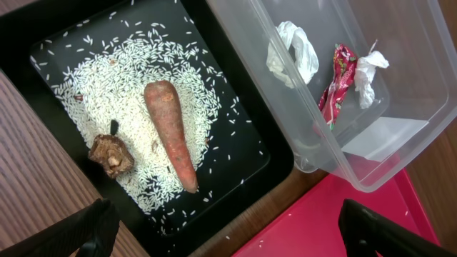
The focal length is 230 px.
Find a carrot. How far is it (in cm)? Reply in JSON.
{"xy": [161, 93], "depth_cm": 22.6}
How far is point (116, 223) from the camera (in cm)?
9.6
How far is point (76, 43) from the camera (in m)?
0.23
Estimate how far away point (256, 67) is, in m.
0.25
